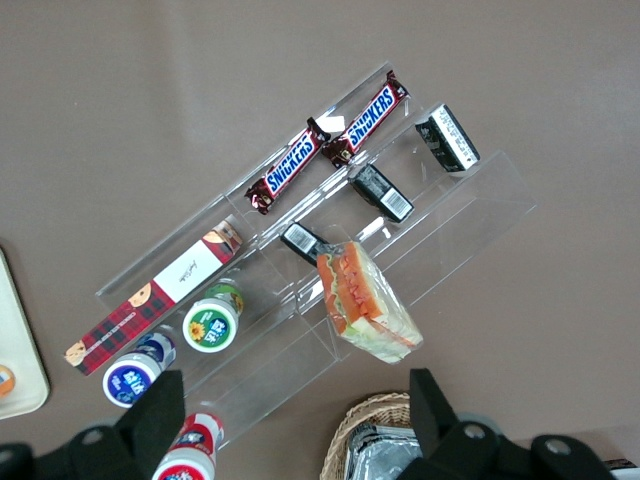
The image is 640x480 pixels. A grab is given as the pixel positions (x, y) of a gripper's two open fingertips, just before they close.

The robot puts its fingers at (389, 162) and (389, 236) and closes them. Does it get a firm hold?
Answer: No

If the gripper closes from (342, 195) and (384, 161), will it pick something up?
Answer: Yes

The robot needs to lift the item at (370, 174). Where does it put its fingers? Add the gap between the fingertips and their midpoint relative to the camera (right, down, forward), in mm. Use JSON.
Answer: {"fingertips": [[362, 210], [393, 178]], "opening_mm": 52, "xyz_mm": [63, -54, 451]}

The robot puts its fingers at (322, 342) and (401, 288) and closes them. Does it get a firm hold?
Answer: Yes

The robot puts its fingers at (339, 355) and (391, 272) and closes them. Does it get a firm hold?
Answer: Yes

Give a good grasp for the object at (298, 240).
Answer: [[325, 343], [403, 296]]

